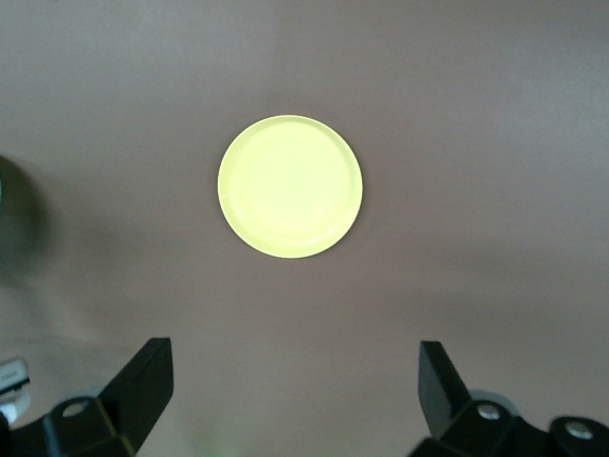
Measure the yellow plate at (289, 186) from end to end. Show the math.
True size ≈ 18.9 cm
Opposite edges: (217, 186), (363, 186)
Apparent size = 363 − 217 = 146 px
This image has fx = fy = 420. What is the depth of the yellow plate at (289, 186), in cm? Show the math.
Depth = focal length × true size ÷ apparent size = 420 × 18.9 ÷ 146 = 54.4 cm
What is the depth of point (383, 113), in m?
0.536
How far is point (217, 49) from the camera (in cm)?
52.8
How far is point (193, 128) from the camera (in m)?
0.546
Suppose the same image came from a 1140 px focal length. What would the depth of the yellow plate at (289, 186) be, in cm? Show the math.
Depth = focal length × true size ÷ apparent size = 1140 × 18.9 ÷ 146 = 147.6 cm
